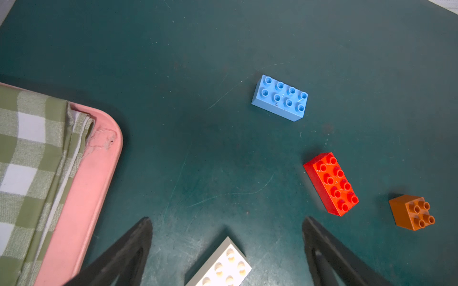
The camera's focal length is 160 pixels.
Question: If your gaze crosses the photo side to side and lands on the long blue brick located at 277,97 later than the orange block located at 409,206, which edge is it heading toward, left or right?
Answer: Left

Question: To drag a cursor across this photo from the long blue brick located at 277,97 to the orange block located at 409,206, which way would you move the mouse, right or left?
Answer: Right

